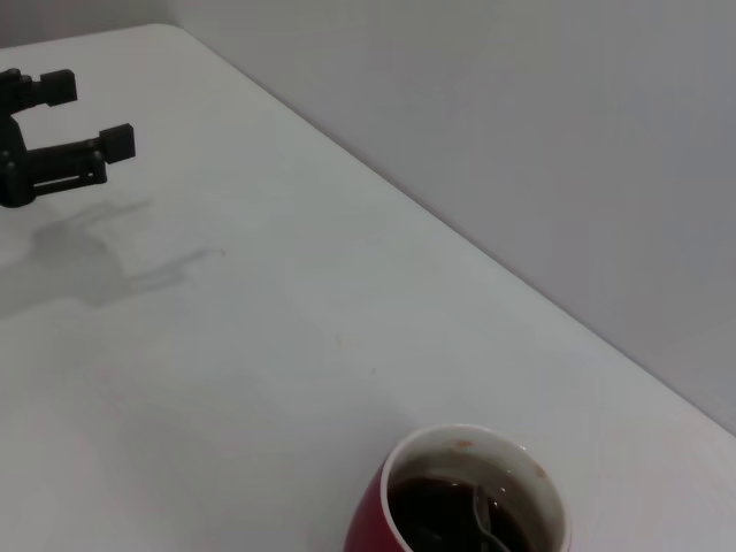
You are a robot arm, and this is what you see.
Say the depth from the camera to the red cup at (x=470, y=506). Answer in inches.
12.1 inches
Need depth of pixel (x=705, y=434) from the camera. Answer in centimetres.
44.0 centimetres
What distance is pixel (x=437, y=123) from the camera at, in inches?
20.2 inches
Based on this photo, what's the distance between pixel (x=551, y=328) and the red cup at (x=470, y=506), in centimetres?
20.7 centimetres
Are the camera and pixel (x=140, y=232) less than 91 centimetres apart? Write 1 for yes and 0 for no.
1
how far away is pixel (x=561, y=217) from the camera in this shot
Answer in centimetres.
46.8 centimetres
